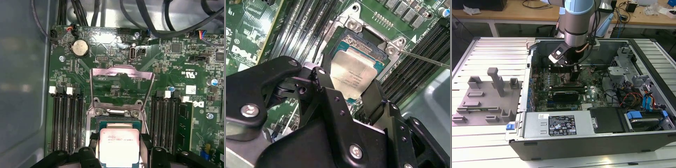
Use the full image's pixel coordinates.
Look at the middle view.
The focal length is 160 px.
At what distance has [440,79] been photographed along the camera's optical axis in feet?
0.586

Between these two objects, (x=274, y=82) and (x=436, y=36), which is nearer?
(x=274, y=82)

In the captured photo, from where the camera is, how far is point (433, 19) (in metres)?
0.148

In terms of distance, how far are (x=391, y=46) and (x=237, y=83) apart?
0.136m

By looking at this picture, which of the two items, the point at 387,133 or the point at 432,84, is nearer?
the point at 387,133

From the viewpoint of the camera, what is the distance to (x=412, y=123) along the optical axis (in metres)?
0.110

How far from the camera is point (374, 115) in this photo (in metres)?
0.127

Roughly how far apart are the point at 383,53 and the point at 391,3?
0.046 m

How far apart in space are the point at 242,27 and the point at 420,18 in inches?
6.62

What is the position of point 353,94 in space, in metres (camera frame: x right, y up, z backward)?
(0.016, -0.010, -0.156)

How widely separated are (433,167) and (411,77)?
109mm

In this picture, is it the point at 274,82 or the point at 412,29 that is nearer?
the point at 274,82

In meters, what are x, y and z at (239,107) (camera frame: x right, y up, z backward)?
(-0.037, -0.009, -0.060)

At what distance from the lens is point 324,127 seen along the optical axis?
74 mm

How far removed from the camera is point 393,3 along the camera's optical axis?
0.135 m

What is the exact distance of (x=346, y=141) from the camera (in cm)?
6.3

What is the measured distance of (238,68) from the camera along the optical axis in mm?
176
